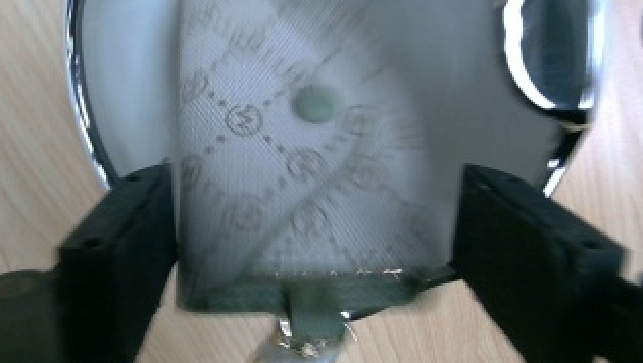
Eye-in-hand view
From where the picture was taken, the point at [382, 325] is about twenty-five centimetres away.
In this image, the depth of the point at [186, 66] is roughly nine centimetres.
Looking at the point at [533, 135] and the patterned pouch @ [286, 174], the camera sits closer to the patterned pouch @ [286, 174].
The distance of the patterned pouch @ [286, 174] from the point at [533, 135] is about seven centimetres.
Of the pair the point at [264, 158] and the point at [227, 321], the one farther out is the point at [227, 321].
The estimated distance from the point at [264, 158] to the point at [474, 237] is four centimetres.
